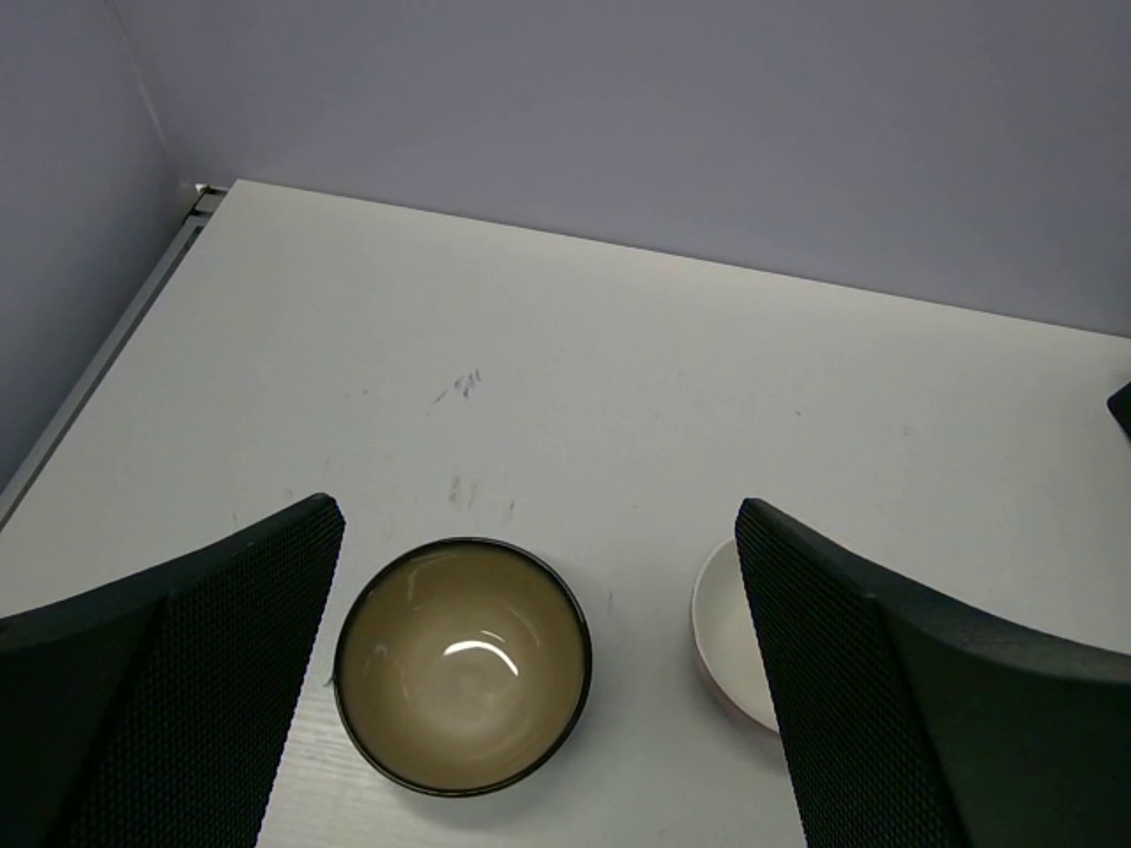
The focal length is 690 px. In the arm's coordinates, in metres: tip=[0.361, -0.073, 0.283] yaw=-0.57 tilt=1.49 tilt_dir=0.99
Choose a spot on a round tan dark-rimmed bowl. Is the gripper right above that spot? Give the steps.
Round tan dark-rimmed bowl: at (465, 649)
Going straight down, the gripper lands at: (500, 739)
Gap right in the image: about -0.022 m
Gap up in the image: about 0.048 m
Image right, in the arm's axes = (cos(yaw), sin(yaw)) = (cos(-0.57), sin(-0.57)) = (0.842, -0.540)
Image up, in the arm's axes = (-sin(yaw), cos(yaw)) = (0.540, 0.842)
Move = gap right * image right + gap up * image up = -0.022 * (0.842, -0.540) + 0.048 * (0.540, 0.842) = (0.007, 0.052) m
New position = tip + move = (0.361, -0.073) + (0.007, 0.052) = (0.368, -0.021) m
Length of the move = sqrt(0.007^2 + 0.052^2) = 0.052 m
Lined up (within 0.02 m)? 0.052 >= 0.02, so no
